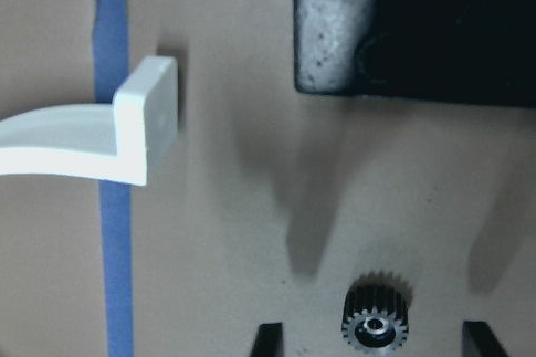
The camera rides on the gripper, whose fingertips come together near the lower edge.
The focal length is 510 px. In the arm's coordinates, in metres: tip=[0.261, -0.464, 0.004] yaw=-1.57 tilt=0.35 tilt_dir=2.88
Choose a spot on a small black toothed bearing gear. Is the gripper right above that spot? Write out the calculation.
Small black toothed bearing gear: at (375, 321)
Spot straight below the gripper: (372, 333)
Gap right in the picture ≈ 0.001 m
Gap up in the picture ≈ 0.003 m
Picture right, in the arm's axes = (cos(yaw), sin(yaw)) = (cos(-1.57), sin(-1.57)) = (0.001, -1.000)
Picture up, in the arm's axes = (-sin(yaw), cos(yaw)) = (1.000, 0.001)
Move = gap right * picture right + gap up * picture up = 0.001 * (0.001, -1.000) + 0.003 * (1.000, 0.001) = (0.003, -0.001) m
New position = tip + move = (0.261, -0.464) + (0.003, -0.001) = (0.264, -0.465) m
Distance to move = sqrt(0.003^2 + (-0.001)^2) = 0.003 m
Lined up (within 0.02 m)? 0.003 < 0.02, so yes
